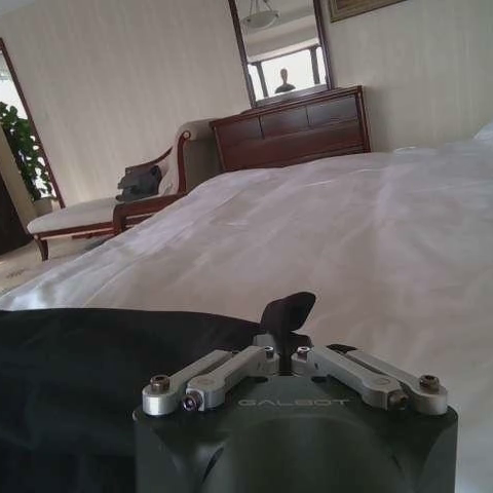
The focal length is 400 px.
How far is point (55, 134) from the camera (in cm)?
409.7
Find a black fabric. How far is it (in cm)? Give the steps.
Location: (138, 185)
Edge pixels: (120, 189), (162, 178)
Size in the image = sqrt((162 - 120)^2 + (189 - 178)^2) = 43 px
Real size ≈ 37.9 cm
Distance = focal length * real size / size in the image = 400 * 37.9 / 43 = 352.6 cm
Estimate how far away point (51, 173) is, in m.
4.29
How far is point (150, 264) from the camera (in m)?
0.66
